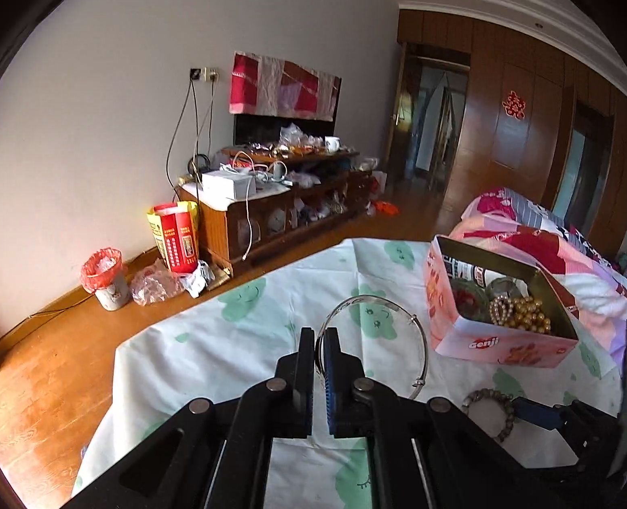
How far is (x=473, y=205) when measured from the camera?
156.8 centimetres

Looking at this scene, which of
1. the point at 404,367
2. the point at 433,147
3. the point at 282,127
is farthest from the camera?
the point at 433,147

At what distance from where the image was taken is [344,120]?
2007 mm

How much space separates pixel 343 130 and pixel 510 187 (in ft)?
6.48

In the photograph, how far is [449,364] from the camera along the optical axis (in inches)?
7.24

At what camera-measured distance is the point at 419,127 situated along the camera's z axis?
10.977 ft

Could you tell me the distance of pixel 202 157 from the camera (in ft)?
3.97

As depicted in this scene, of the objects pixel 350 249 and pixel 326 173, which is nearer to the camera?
pixel 350 249

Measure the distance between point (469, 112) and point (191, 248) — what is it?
303.9 cm

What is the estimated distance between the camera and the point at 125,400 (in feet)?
0.35

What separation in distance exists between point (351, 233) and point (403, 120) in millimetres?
2201

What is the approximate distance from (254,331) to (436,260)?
0.20 m

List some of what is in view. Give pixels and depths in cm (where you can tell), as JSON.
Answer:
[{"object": "pink tin box", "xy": [499, 348], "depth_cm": 17.1}, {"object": "red bin", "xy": [105, 279], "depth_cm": 77.8}, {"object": "cluttered cabinet", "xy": [273, 202], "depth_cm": 119.2}, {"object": "thin silver bangle", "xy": [410, 324]}, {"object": "pink quilt", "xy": [556, 243]}]

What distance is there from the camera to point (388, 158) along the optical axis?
2.89 m

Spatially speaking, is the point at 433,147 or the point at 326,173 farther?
the point at 433,147

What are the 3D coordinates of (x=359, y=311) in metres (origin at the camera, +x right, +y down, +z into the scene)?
(0.043, 0.053, 0.226)

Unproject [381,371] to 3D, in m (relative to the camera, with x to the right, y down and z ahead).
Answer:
(0.054, 0.092, 0.175)

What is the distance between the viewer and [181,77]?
34.74 inches
